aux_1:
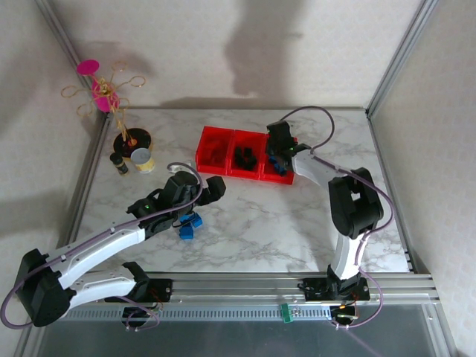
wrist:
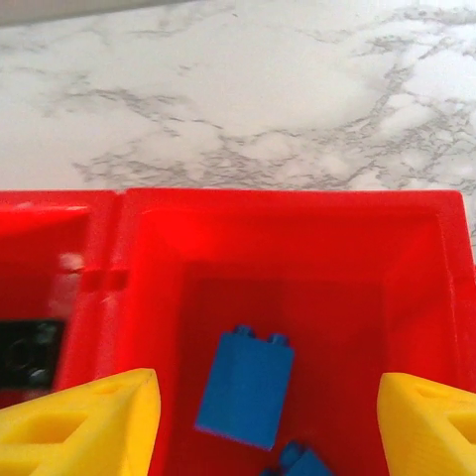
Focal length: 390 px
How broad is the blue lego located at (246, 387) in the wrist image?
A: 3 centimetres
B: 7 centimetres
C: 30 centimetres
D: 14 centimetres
A
